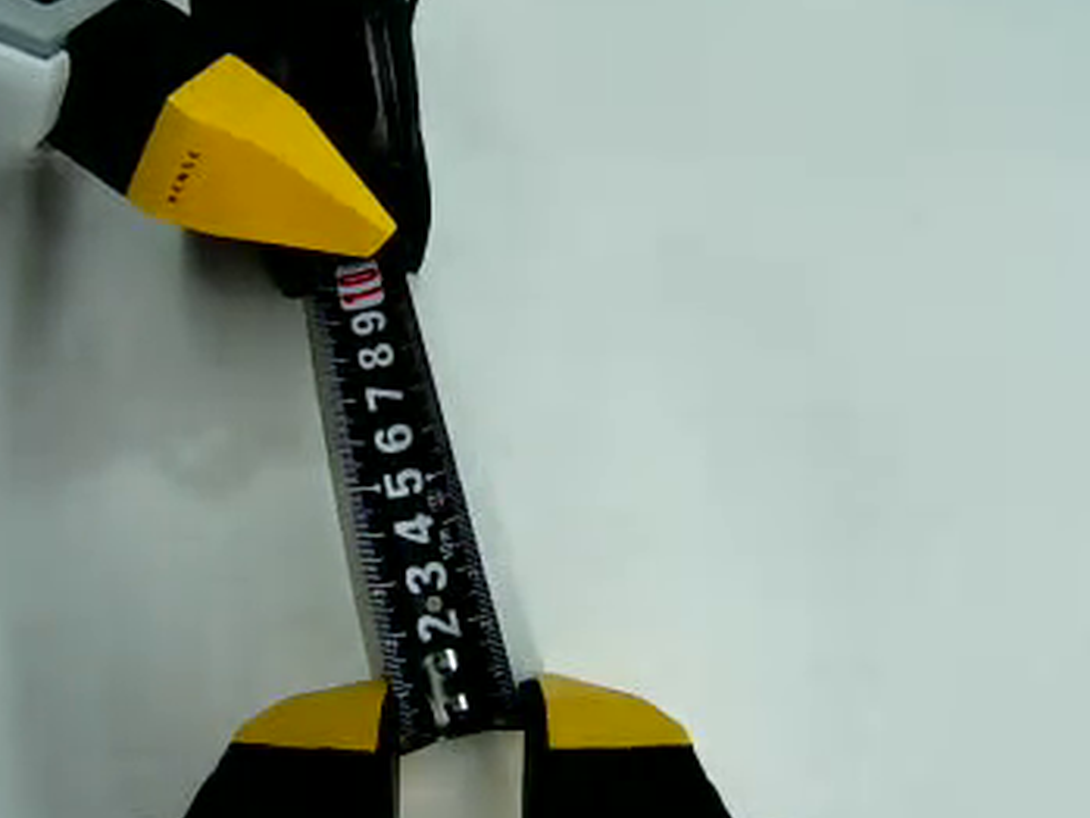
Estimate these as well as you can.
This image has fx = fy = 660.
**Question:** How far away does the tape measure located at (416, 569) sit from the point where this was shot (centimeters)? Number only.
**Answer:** 11.2

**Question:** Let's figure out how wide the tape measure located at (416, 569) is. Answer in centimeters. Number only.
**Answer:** 2.3

